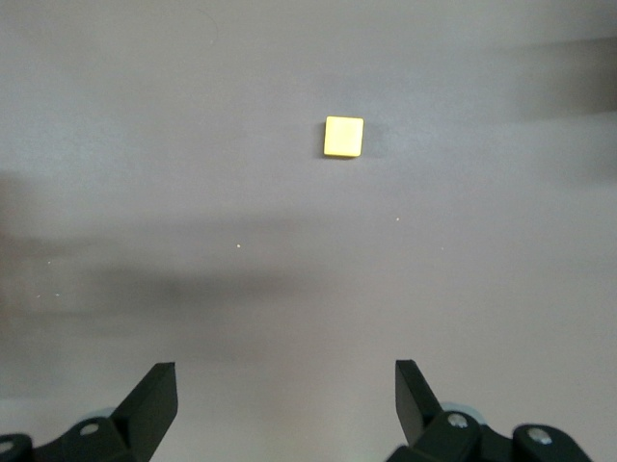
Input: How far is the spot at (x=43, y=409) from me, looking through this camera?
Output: ~63.9 centimeters
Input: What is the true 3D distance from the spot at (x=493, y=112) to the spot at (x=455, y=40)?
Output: ~11.2 centimeters
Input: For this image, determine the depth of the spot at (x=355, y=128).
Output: ~49.6 centimeters
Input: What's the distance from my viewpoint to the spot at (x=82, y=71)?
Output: ~54.4 centimeters
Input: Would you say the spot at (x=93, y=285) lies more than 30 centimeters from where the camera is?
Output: Yes
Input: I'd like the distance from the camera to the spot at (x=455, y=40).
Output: ~51.3 centimeters
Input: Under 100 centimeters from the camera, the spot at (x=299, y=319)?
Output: Yes
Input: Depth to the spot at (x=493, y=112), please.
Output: ~52.6 centimeters
